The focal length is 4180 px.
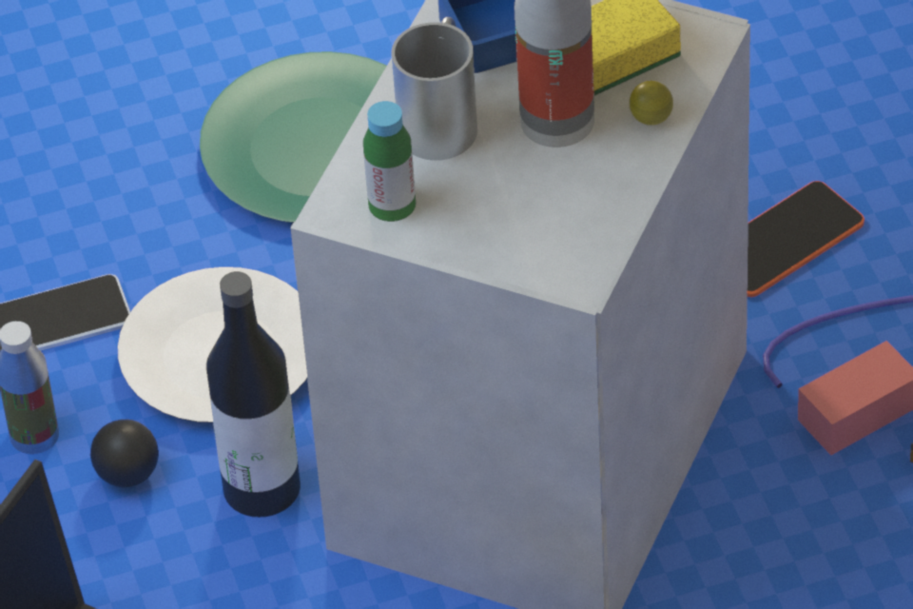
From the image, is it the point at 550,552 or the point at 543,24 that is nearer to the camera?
the point at 543,24

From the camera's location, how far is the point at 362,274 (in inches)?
145.08

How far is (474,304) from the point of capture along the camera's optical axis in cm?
365.2

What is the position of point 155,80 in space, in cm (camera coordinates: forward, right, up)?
(445.0, -32.0, 23.8)

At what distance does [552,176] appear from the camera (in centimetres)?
370.5

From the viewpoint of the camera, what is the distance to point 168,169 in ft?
14.315

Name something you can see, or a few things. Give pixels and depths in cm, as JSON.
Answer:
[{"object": "phone", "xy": [796, 233], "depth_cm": 425.5}, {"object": "sponge", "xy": [631, 40], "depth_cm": 375.5}]

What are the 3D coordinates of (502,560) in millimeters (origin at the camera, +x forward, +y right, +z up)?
(3922, 43, -240)

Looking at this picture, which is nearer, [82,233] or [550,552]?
[550,552]

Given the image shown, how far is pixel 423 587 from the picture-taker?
3991 mm

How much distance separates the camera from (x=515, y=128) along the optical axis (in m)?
3.745

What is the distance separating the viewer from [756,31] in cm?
445.7

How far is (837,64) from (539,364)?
868 millimetres

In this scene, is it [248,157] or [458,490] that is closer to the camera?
[458,490]

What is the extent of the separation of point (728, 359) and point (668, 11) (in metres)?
0.458

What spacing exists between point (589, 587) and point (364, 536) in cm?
23.2

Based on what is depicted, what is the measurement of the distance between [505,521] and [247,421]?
26.8cm

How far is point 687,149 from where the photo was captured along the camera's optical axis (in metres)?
3.725
